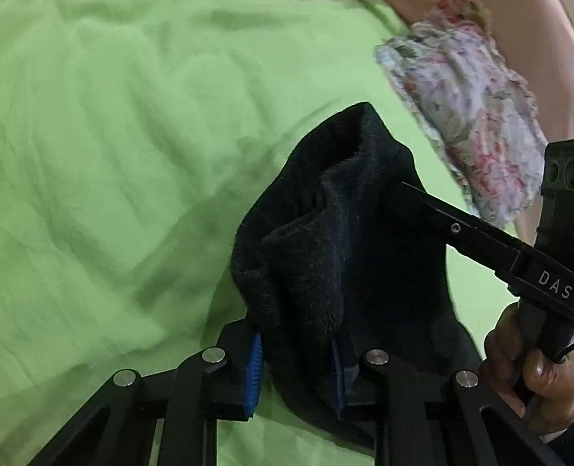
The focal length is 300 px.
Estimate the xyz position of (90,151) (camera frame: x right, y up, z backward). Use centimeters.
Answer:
(-8.2, 3.3, -10.1)

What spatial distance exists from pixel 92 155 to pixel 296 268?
94mm

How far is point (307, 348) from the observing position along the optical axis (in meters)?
0.100

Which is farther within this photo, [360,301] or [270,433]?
[360,301]

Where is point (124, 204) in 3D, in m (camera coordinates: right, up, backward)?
(-0.066, 0.011, -0.108)

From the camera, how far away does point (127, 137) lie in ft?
0.372

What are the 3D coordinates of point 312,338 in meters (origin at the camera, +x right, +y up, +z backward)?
(0.008, -0.036, -0.097)

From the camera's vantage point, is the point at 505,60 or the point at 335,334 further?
the point at 505,60

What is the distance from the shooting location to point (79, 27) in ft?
0.322

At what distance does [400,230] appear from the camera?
0.157m

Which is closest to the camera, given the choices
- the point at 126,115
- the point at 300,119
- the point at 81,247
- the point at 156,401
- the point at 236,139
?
the point at 156,401

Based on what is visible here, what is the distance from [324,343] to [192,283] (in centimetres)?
6.0

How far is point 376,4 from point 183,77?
481mm

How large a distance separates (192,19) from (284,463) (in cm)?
26.0

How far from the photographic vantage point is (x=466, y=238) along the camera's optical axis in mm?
125

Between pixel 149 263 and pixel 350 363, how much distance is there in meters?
0.083

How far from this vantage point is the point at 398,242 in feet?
0.524

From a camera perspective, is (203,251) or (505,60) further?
(505,60)

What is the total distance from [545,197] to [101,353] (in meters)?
0.263

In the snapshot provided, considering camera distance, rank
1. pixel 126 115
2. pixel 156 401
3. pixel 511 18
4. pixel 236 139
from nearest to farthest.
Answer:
1. pixel 156 401
2. pixel 126 115
3. pixel 236 139
4. pixel 511 18

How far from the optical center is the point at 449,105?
15.57 inches

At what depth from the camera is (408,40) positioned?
41.2 cm

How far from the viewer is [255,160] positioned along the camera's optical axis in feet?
0.521
